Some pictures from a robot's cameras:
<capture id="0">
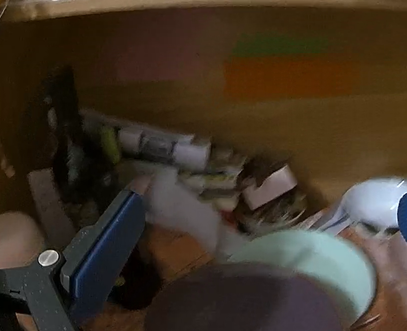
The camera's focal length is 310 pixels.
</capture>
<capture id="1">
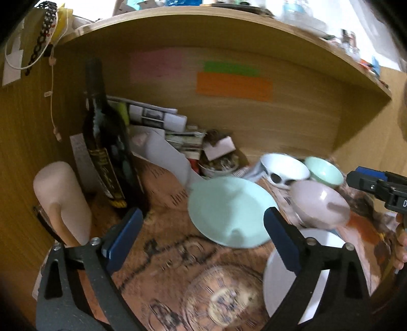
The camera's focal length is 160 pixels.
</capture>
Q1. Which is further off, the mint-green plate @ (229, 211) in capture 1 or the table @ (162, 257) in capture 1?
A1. the mint-green plate

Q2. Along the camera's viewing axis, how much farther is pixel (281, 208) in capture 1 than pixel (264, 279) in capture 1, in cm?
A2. 15.9 cm

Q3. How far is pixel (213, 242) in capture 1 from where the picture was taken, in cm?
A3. 23.5 cm

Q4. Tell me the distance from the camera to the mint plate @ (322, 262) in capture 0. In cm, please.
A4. 38.5 cm

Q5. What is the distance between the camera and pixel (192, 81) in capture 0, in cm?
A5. 45.3 cm

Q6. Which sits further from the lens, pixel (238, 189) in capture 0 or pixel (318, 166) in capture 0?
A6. pixel (318, 166) in capture 0

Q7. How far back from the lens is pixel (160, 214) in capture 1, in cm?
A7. 28.0 cm

